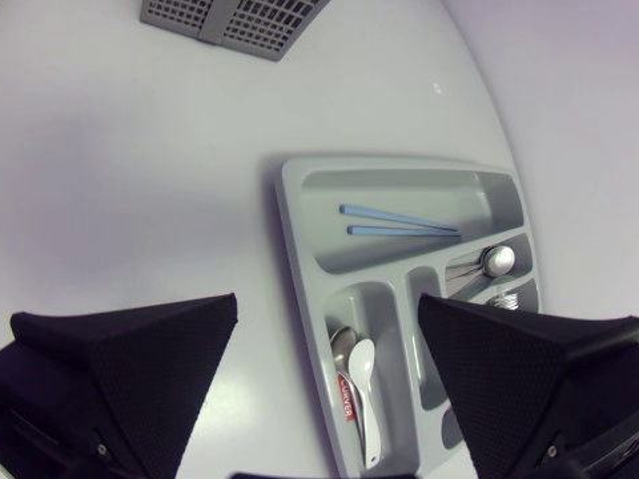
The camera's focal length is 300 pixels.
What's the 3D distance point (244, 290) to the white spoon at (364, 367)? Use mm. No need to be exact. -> 114 millimetres.
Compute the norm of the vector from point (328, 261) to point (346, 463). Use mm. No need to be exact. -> 158 millimetres.
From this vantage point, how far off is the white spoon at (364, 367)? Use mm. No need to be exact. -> 227 millimetres.
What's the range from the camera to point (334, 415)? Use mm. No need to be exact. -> 179 millimetres.
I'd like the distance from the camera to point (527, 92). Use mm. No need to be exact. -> 490 millimetres.
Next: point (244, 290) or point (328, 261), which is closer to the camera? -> Point (244, 290).
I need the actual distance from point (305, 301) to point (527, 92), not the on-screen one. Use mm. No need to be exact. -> 661 millimetres.
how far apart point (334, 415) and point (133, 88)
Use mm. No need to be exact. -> 272 millimetres.
